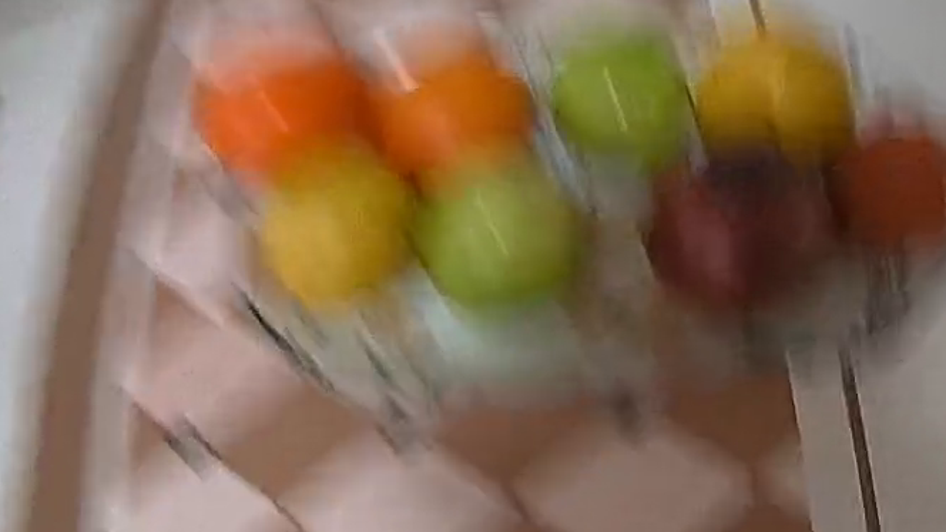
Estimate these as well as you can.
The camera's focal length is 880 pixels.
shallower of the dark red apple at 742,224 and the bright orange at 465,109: The dark red apple.
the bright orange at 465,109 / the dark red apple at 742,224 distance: 4 in.
